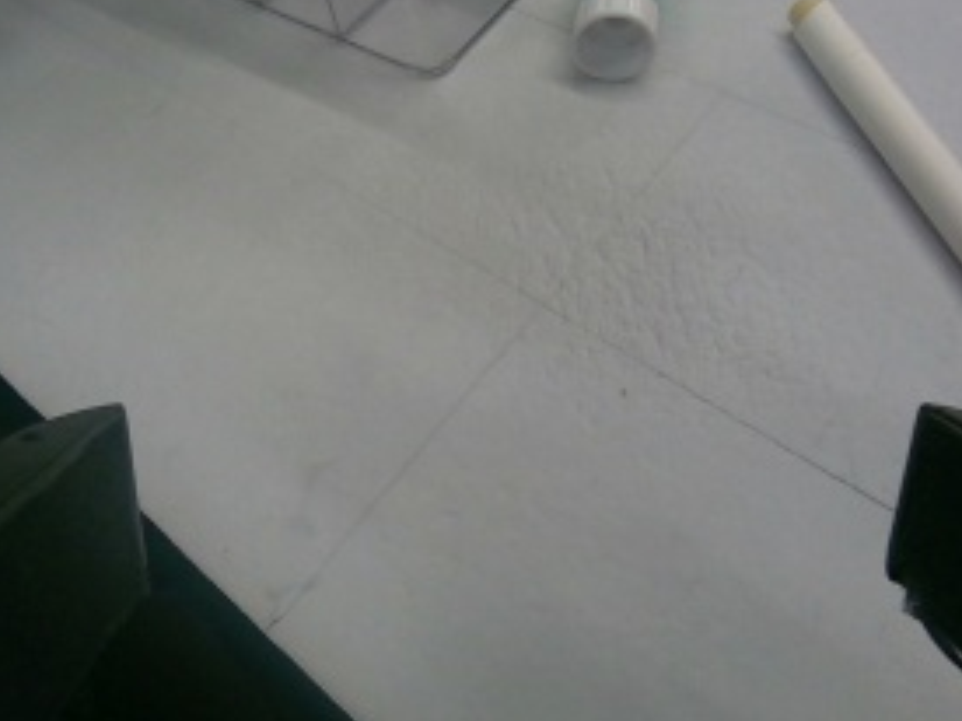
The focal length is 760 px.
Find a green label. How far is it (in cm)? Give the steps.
Location: (617, 8)
Edge pixels: (575, 19), (655, 26)
Apparent span = √((655 - 575)² + (26 - 19)²) = 80 px
True span ≈ 2.3 cm
Distance = focal length · true span / apparent span = 760 · 2.3 / 80 = 21.8 cm
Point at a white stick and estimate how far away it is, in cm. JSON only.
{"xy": [960, 211], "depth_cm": 18.9}
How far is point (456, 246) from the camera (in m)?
0.220
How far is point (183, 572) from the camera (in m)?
0.191
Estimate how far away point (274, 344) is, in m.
0.216
